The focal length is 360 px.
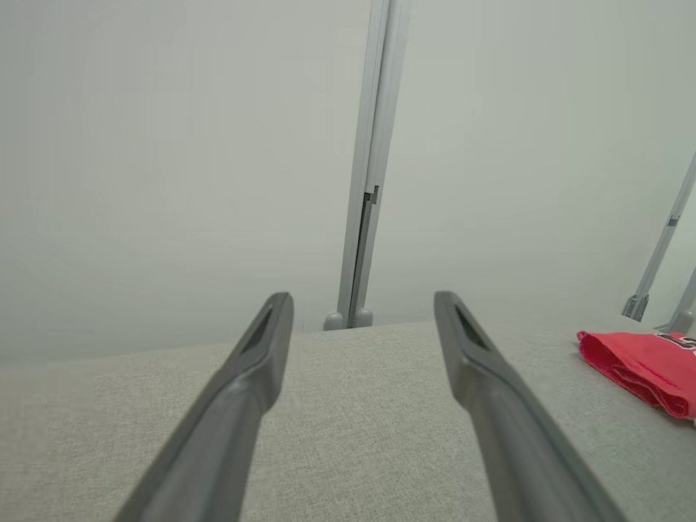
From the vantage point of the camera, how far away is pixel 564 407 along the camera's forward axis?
0.31 meters

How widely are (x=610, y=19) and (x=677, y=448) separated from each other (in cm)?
85.6

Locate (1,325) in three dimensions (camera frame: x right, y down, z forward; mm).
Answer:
(-500, 92, 519)

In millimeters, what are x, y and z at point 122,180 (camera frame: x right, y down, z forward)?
(-316, -113, 518)

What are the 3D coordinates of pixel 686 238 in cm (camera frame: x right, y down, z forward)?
(105.1, -7.2, 100.8)

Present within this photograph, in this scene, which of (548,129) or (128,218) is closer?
(128,218)

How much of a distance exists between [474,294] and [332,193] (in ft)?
1.48

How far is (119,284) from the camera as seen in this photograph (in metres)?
0.56

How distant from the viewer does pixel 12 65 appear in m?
0.44

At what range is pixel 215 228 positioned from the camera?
0.59 meters

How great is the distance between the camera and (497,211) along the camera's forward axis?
2.595 ft

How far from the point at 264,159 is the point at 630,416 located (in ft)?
1.88

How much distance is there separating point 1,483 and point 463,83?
2.546ft

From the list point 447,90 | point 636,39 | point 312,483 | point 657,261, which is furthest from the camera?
point 657,261

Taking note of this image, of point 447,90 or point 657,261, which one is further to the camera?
point 657,261

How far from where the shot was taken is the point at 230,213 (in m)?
0.59

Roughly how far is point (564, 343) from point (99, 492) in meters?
0.49

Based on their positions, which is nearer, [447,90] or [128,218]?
[128,218]

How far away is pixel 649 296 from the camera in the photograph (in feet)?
3.63

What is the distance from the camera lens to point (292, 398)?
296mm

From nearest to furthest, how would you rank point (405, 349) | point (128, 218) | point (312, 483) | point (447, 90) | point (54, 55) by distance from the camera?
point (312, 483) < point (405, 349) < point (54, 55) < point (128, 218) < point (447, 90)

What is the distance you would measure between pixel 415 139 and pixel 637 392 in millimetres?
523

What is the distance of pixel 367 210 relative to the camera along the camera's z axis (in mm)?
690
